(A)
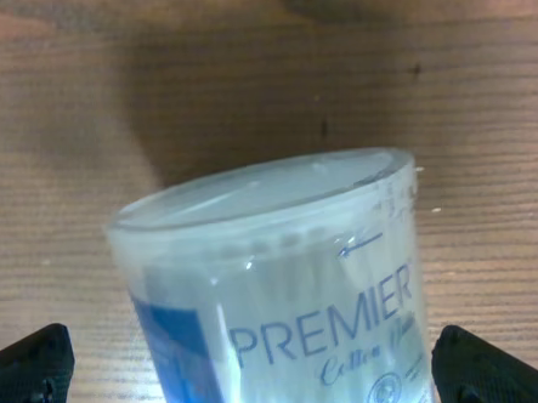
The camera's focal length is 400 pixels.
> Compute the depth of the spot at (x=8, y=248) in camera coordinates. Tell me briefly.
5.7 inches or so.
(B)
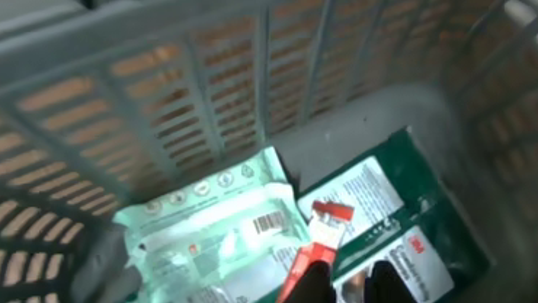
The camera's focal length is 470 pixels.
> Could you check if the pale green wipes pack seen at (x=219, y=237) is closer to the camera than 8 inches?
no
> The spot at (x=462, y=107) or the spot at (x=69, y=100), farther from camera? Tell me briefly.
That would be the spot at (x=462, y=107).
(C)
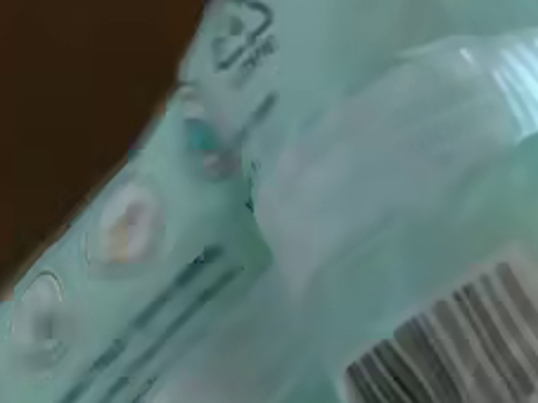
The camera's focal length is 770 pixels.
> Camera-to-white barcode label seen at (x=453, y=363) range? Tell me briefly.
I'd say 2.9 inches.
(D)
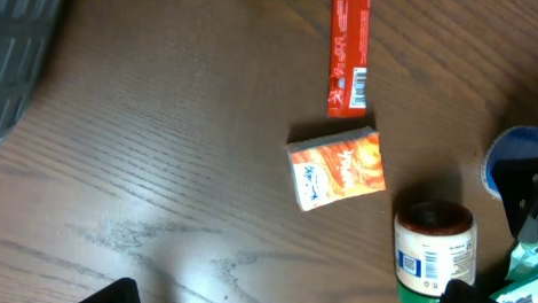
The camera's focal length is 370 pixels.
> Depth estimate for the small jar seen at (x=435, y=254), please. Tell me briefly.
Somewhere near 11.2 inches.
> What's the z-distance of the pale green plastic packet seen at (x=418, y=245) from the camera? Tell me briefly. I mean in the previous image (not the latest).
3.0 inches.
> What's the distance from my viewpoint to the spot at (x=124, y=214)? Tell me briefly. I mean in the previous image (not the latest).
Somewhere near 4.4 inches.
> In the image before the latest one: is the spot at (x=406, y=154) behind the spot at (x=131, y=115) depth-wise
no
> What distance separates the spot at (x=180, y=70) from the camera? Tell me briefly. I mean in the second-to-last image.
I'd say 5.0 inches.
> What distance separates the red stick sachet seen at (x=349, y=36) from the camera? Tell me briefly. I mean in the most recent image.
I'd say 11.5 inches.
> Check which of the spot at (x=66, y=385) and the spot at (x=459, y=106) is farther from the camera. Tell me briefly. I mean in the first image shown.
It would be the spot at (x=459, y=106).
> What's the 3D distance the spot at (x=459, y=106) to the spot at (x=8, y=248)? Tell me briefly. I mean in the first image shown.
The distance is about 7.0 inches.
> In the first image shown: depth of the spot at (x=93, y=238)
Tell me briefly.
It's roughly 5.8 inches from the lens.
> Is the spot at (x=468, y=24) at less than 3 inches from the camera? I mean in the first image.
no
